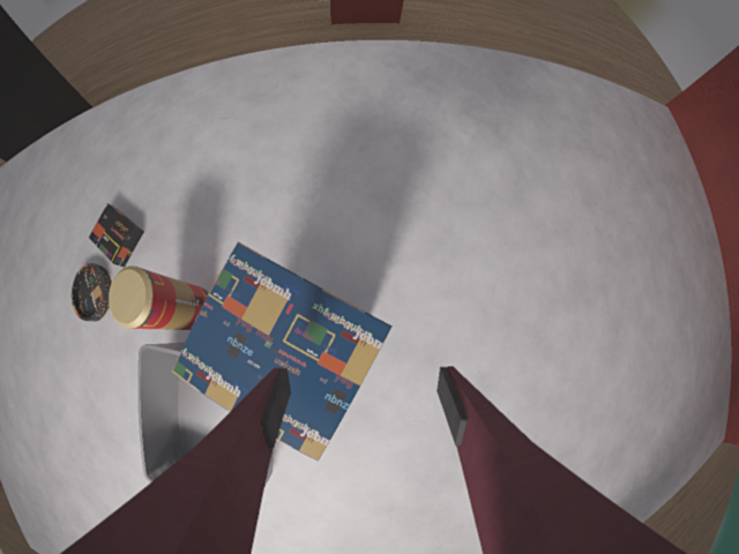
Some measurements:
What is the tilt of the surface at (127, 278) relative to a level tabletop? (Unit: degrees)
0
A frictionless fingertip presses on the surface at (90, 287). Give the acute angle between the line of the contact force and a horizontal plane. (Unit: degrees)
90
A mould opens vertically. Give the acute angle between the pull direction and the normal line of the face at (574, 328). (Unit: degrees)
0
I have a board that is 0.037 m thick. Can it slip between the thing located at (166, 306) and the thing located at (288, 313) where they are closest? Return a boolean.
True
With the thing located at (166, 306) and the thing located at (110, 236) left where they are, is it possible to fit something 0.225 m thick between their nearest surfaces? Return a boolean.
False
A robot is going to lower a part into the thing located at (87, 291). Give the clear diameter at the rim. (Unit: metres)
0.074
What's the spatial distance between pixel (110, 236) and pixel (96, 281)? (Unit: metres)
0.075
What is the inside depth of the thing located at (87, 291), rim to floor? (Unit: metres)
0.013
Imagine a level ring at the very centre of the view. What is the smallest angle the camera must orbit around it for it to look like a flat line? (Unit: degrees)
80
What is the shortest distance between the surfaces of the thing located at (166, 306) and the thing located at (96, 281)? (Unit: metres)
0.123
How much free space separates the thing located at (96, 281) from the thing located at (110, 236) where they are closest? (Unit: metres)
0.022
